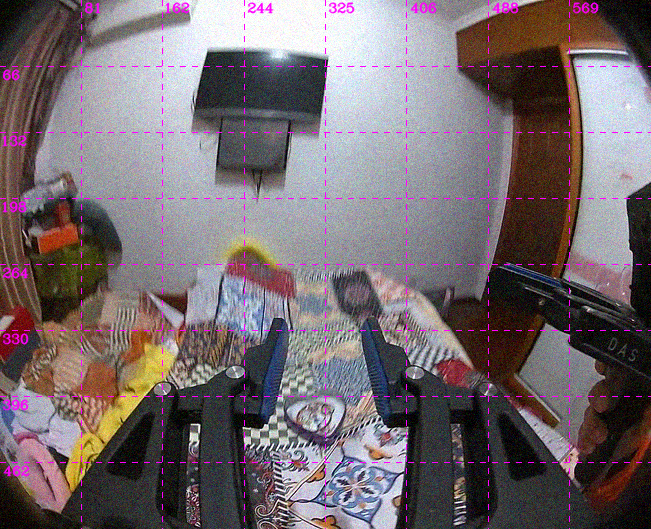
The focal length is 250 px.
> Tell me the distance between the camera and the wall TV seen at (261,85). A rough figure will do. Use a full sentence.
The camera depth at the wall TV seen at (261,85) is 1.10 m.
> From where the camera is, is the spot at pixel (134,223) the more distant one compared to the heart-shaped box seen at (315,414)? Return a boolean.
true
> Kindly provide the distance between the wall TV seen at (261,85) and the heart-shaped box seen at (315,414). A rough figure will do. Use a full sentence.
The distance of the wall TV seen at (261,85) from the heart-shaped box seen at (315,414) is about 1.48 m.
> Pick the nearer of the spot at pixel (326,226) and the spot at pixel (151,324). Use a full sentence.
Between the spot at pixel (151,324) and the spot at pixel (326,226), the nearer to the camera turns out to be the spot at pixel (151,324).
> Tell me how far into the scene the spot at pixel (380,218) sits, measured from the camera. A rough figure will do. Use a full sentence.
The depth of the spot at pixel (380,218) is 1.64 m.
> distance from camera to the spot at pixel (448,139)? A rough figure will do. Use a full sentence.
The spot at pixel (448,139) appears at a camera distance of 1.54 m.
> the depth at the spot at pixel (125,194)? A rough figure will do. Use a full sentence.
In camera coordinates, the spot at pixel (125,194) has a depth of 1.15 m.
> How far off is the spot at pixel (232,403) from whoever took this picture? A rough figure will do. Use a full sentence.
The distance from the camera to the spot at pixel (232,403) is 0.07 m.
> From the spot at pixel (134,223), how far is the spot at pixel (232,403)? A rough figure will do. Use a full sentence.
The segment joining the spot at pixel (134,223) and the spot at pixel (232,403) has a length of 1.68 m.
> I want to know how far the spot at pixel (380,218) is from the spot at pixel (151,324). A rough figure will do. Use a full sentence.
The straight-line distance between the spot at pixel (380,218) and the spot at pixel (151,324) is 1.45 m.
